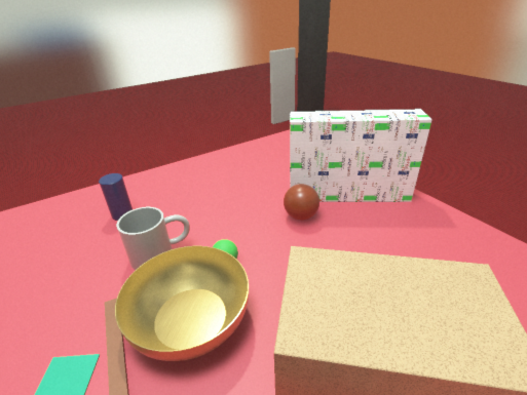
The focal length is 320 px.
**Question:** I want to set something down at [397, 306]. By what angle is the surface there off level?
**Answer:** 0 degrees

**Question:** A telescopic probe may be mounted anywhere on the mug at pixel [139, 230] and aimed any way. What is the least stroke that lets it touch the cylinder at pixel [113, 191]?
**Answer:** 99 millimeters

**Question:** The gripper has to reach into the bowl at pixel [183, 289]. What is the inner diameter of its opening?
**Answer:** 161 millimeters

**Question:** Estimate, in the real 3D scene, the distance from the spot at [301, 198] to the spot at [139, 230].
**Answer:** 280 millimeters

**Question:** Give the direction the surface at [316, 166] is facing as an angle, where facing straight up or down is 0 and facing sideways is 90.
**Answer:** 90 degrees

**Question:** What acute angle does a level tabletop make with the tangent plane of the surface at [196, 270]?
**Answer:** 48 degrees

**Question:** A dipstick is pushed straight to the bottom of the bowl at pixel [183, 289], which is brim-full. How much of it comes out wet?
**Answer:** 53 millimeters

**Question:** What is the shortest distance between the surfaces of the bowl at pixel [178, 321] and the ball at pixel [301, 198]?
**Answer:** 163 millimeters

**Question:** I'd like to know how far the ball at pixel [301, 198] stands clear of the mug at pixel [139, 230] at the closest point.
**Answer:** 172 millimeters

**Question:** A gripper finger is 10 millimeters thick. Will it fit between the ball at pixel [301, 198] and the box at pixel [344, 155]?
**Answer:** yes

